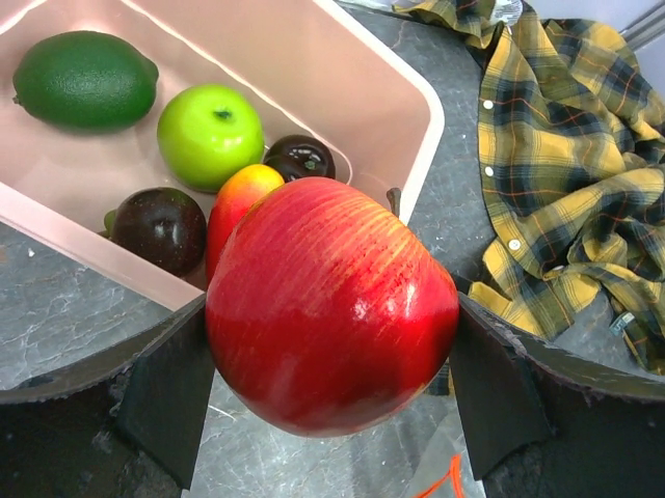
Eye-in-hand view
farther item, the point at (292, 303) vs the point at (514, 18): the point at (514, 18)
nearest to cam (the point at (439, 421)|the point at (443, 31)): the point at (439, 421)
the point at (91, 175) distance from viewpoint: 30 cm
